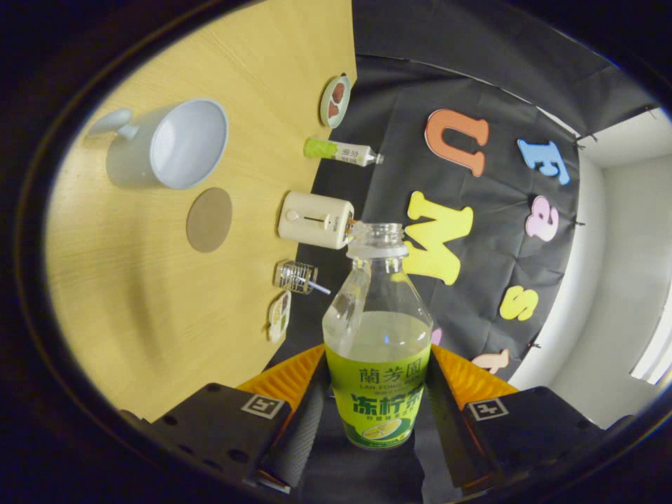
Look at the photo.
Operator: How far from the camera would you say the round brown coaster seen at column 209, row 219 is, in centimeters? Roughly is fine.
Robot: Its depth is about 31 centimeters.
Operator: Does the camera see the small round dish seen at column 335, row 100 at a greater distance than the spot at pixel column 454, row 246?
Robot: no
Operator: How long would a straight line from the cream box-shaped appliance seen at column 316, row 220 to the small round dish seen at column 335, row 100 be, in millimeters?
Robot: Best guess: 432 millimeters.
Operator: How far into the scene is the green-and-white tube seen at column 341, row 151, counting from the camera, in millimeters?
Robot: I'd estimate 473 millimeters.
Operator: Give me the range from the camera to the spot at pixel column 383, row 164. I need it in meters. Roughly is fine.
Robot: The camera is 0.69 meters from the spot at pixel column 383, row 164.
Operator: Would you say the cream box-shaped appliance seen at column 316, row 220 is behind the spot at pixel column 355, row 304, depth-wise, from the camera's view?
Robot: yes
